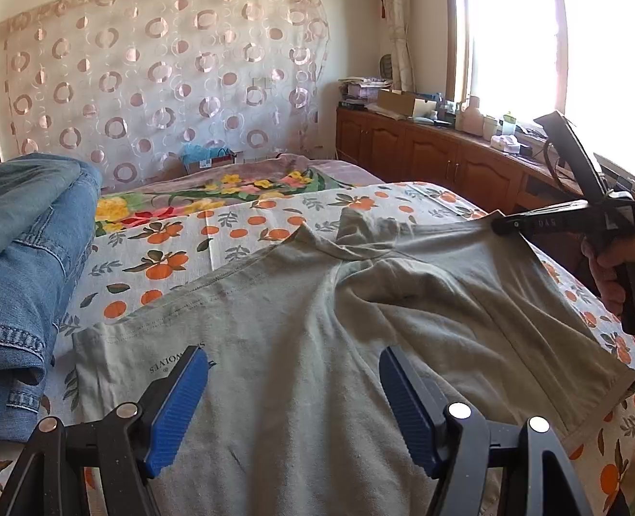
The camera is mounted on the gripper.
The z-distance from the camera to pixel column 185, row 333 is 184 mm.
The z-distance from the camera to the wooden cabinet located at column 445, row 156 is 1405 mm.
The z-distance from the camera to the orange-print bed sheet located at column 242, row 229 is 305 mm.
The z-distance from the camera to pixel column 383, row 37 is 1836 mm.
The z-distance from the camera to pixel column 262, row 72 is 1702 mm.
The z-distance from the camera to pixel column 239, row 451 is 121 mm.
